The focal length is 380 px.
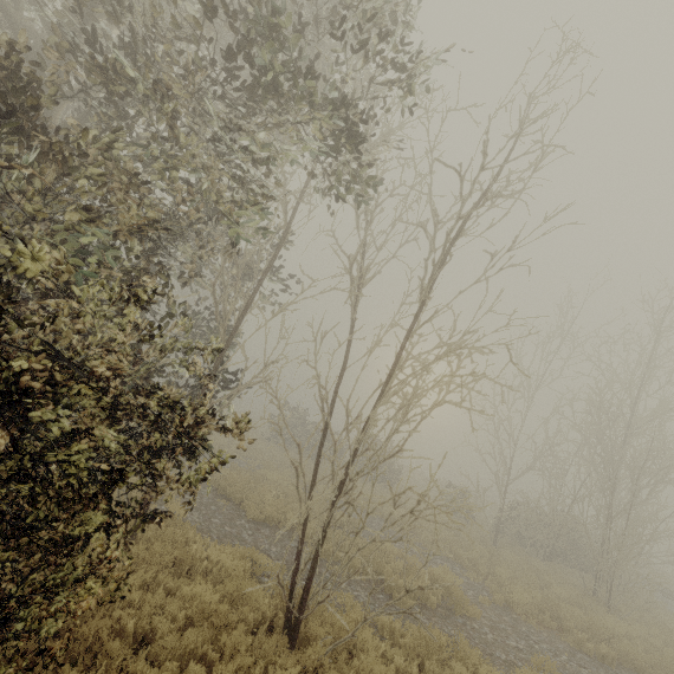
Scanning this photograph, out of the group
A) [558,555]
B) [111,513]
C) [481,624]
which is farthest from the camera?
[558,555]

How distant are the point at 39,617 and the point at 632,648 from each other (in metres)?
15.5

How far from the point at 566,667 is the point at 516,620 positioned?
2073 millimetres

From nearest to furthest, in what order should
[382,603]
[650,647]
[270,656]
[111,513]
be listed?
[111,513], [270,656], [382,603], [650,647]

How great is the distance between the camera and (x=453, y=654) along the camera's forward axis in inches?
309

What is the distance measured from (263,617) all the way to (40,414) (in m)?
6.28

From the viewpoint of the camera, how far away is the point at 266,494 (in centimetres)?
1391

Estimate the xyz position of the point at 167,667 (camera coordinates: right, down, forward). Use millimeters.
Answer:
(-2235, 4361, 5127)

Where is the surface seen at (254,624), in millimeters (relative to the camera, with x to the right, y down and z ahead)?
(-1422, 5008, 6709)

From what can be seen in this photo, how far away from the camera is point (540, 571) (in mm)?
16836

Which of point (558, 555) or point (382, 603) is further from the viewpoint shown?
point (558, 555)

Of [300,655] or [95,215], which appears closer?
[95,215]

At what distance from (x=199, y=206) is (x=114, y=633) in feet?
20.1

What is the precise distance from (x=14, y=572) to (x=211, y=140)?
18.7 feet

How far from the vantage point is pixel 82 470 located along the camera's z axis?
9.43 ft

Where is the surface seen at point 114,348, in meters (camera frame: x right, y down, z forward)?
(-2.05, 0.10, 3.55)

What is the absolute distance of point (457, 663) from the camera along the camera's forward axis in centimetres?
721

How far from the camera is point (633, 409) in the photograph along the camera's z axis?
59.8ft

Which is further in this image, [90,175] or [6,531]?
[90,175]

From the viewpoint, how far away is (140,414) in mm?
4160

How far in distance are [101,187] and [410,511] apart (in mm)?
6478

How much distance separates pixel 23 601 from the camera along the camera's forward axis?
13.2 feet

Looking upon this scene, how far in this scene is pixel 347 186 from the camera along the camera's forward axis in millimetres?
6601
